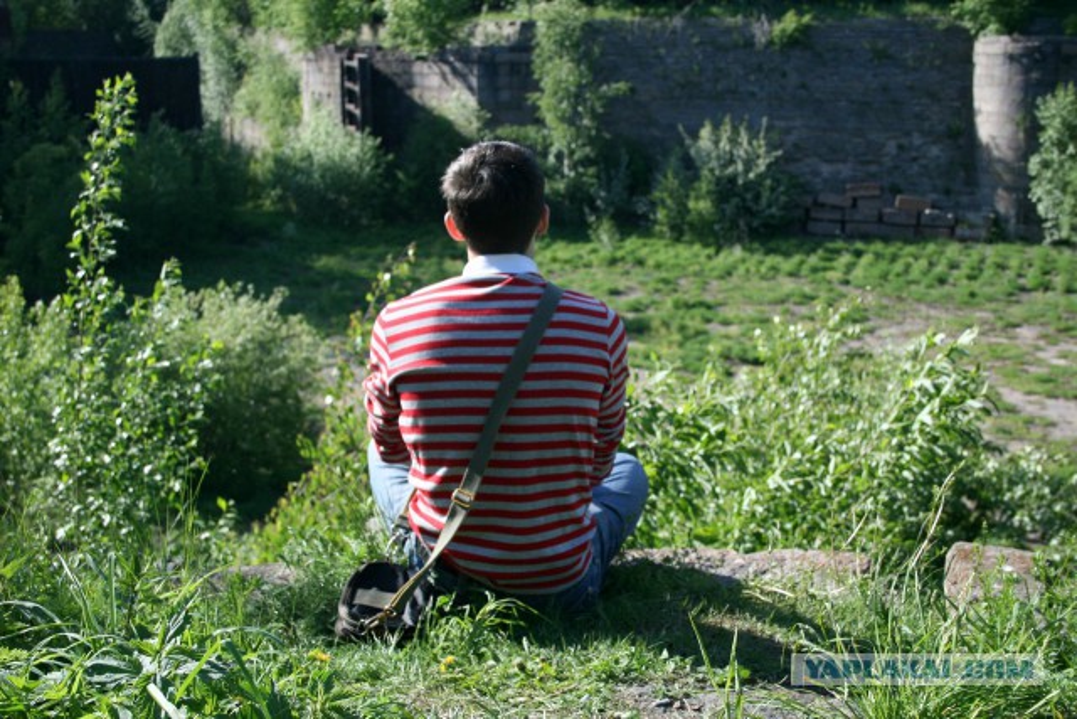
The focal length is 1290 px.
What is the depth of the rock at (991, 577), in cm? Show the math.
Edges: (943, 591), (1041, 582)
Physical span ~ 28.7 cm
Apparent span = sqrt((1041 - 943)**2 + (591 - 582)**2) = 98 px
Distance from the camera = focal length * physical span / apparent span = 1290 * 28.7 / 98 = 377.8 cm
